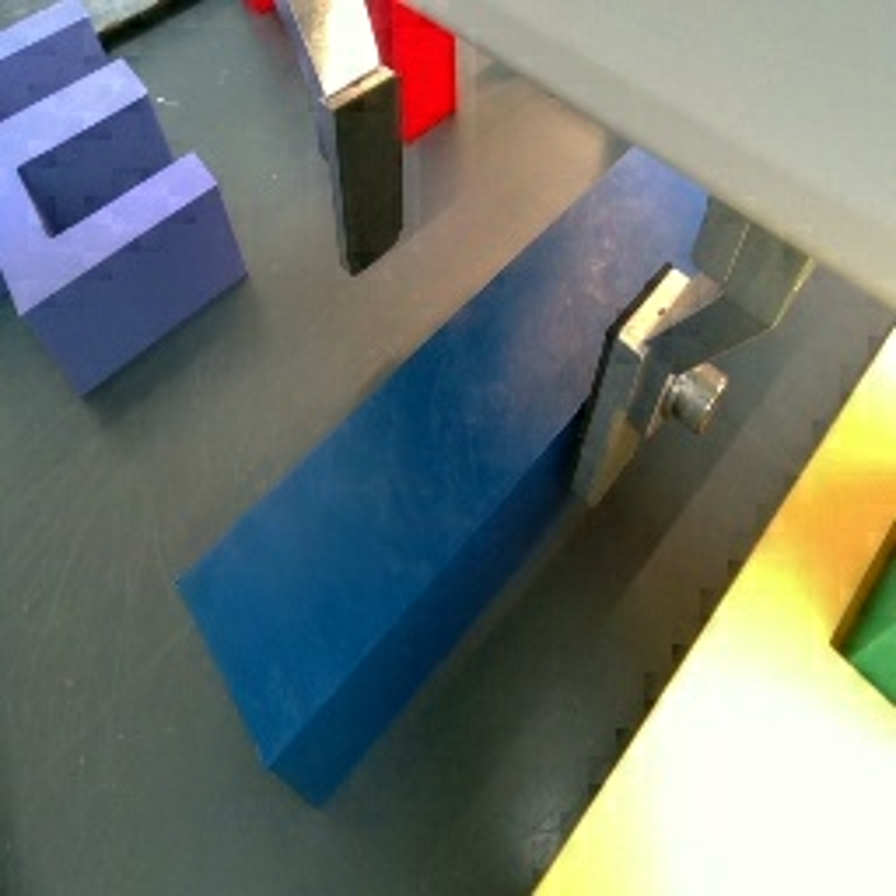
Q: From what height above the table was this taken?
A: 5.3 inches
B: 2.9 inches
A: A
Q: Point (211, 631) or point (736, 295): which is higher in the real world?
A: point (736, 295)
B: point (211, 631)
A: A
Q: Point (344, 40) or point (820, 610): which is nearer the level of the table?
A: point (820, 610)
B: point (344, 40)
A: A
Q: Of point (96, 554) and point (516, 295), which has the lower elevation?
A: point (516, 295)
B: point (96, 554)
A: B
